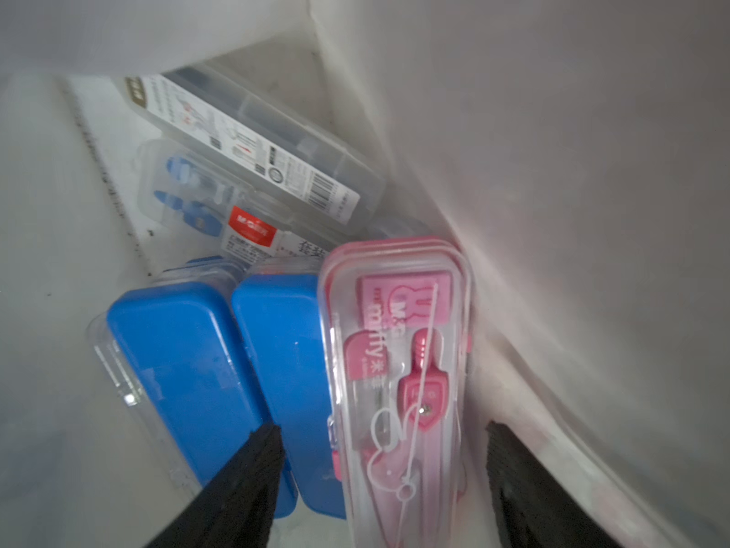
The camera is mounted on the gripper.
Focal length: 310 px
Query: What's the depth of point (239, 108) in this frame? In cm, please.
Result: 12.7 centimeters
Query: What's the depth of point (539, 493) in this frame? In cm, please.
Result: 6.5 centimeters
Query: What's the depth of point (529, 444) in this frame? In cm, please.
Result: 15.0 centimeters
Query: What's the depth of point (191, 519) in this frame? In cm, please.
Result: 6.4 centimeters
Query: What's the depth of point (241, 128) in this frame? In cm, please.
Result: 13.0 centimeters
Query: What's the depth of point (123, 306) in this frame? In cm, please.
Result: 14.0 centimeters
